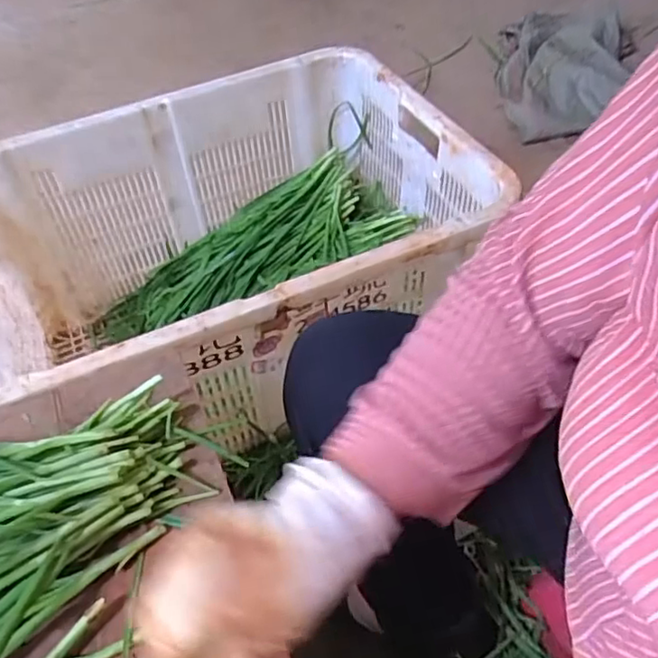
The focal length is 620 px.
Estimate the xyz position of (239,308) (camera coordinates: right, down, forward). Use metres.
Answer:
(-0.090, -0.021, 0.611)

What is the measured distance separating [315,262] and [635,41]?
1.170 meters

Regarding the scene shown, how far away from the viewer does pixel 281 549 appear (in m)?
0.316

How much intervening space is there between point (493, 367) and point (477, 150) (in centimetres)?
47.3

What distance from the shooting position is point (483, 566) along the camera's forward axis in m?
0.753

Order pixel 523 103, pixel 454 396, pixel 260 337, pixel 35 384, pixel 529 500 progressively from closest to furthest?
pixel 454 396 → pixel 529 500 → pixel 35 384 → pixel 260 337 → pixel 523 103

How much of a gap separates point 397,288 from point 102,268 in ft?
1.869

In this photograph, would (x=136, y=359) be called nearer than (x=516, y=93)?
Yes

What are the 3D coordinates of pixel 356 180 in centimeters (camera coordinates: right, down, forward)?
(4.6, -25.4, 105.6)

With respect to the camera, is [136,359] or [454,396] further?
[136,359]

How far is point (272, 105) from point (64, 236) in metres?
0.394

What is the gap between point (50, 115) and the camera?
1.742m

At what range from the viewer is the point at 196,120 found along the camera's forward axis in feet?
3.041

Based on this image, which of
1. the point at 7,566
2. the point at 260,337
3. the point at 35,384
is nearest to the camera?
the point at 7,566

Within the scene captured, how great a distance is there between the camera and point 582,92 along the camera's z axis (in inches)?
53.84

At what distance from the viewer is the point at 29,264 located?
3.165ft

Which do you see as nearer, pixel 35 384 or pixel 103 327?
pixel 35 384

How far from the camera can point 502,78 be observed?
4.956 feet

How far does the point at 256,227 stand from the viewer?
3.302ft

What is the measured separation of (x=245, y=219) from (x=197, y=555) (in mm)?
770

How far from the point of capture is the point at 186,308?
1006 millimetres

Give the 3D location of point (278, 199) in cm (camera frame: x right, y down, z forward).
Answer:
(-8.5, -21.5, 101.8)

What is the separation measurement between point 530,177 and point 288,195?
61.4 centimetres
